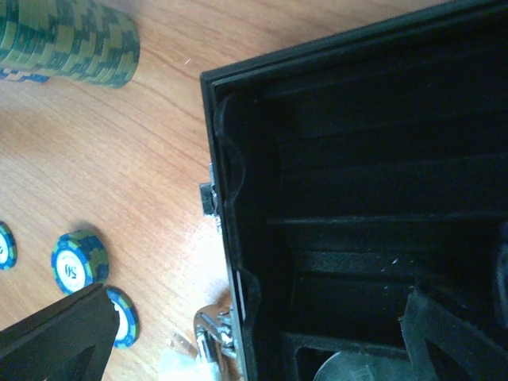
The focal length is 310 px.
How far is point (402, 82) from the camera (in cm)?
9.5
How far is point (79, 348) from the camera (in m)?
0.078
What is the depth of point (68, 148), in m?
0.193
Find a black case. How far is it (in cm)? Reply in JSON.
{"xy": [359, 142], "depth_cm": 10.5}
